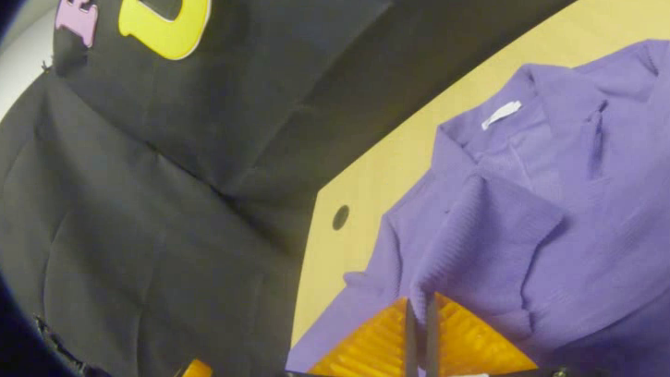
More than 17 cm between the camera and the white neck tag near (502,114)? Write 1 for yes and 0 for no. 1
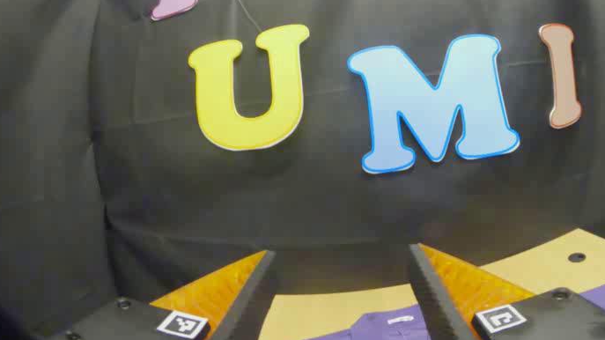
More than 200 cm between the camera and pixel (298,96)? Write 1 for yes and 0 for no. 0
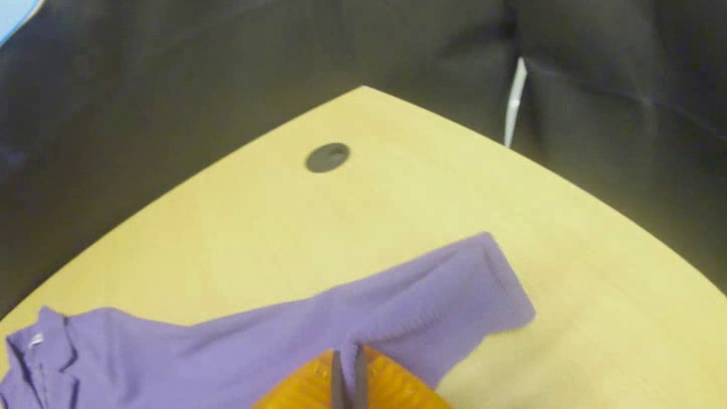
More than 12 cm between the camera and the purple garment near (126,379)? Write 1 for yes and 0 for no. 1
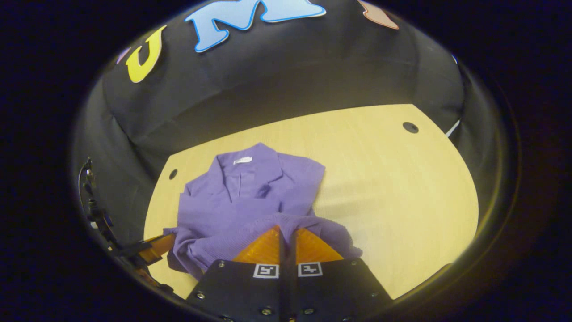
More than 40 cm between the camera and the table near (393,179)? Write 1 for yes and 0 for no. 0
